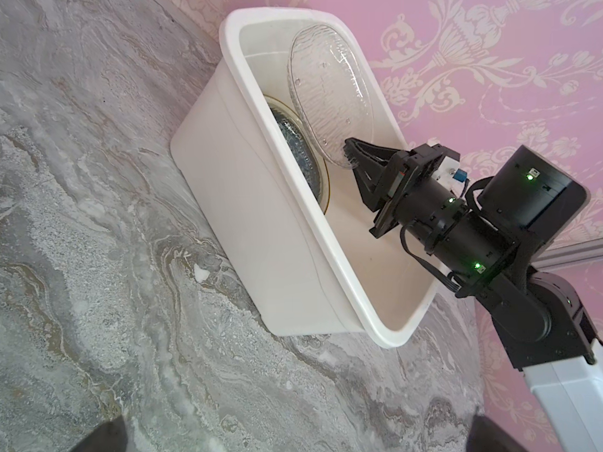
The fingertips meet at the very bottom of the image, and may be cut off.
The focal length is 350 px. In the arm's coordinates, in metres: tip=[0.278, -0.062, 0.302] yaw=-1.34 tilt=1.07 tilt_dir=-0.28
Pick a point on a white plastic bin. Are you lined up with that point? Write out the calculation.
White plastic bin: pixel (326, 279)
Going straight down, the gripper lands at: (56, 414)
Error right in the image ≈ 0.171 m
Error up in the image ≈ 0.108 m
Image right, in the arm's axes = (cos(yaw), sin(yaw)) = (cos(-1.34), sin(-1.34)) = (0.229, -0.973)
Image up, in the arm's axes = (-sin(yaw), cos(yaw)) = (0.973, 0.229)
Move = error right · image right + error up · image up = 0.171 · (0.229, -0.973) + 0.108 · (0.973, 0.229) = (0.144, -0.142) m
Goal = tip + move = (0.278, -0.062) + (0.144, -0.142) = (0.422, -0.204) m
Distance to move = √(0.144² + (-0.142)²) = 0.202 m
Lined up (within 0.02 m)? 0.202 ≥ 0.02, so no
